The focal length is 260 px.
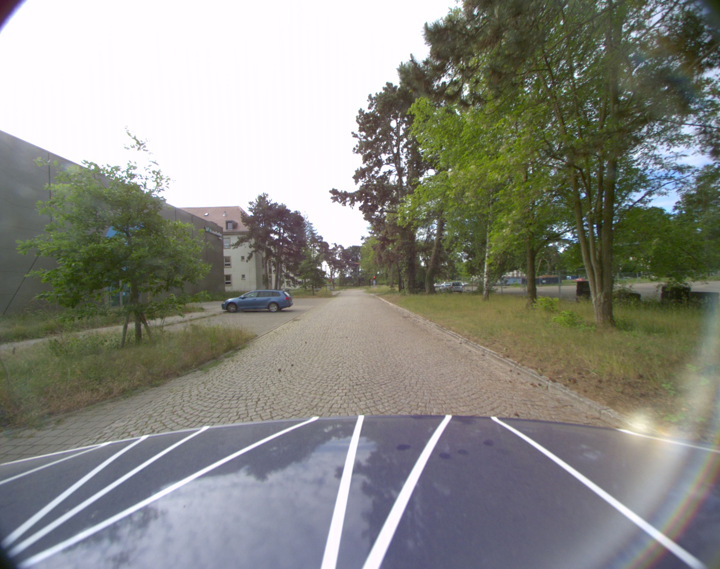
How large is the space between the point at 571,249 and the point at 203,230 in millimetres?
35439

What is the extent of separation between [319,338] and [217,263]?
31.7m

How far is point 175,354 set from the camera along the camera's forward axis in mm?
5531

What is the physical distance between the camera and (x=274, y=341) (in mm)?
8511

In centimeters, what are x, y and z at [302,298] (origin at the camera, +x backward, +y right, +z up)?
(-3506, -792, -193)

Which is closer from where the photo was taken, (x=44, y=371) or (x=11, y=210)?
(x=44, y=371)

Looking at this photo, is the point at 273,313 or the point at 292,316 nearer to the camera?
the point at 292,316

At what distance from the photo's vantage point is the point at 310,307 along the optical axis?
21247 millimetres

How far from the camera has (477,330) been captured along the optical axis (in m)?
7.56

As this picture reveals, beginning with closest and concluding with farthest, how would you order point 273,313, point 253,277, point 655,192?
point 655,192 < point 273,313 < point 253,277

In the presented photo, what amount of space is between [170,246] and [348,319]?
7.65 m

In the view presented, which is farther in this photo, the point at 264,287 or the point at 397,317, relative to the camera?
the point at 264,287

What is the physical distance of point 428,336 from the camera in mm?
8572

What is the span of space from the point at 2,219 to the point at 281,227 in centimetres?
3710

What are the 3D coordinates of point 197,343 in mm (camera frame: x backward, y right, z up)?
(-7225, -4555, -1648)

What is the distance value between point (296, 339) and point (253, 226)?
138ft

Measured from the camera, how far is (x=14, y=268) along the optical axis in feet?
45.8

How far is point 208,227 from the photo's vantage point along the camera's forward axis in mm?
32457

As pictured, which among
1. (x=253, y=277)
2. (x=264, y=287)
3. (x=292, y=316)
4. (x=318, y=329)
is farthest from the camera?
(x=264, y=287)

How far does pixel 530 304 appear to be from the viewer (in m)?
9.71

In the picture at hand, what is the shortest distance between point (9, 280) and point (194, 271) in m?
15.9

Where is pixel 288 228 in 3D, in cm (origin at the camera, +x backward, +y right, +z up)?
(-4327, -1201, 927)

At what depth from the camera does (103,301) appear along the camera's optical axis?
22.6 ft
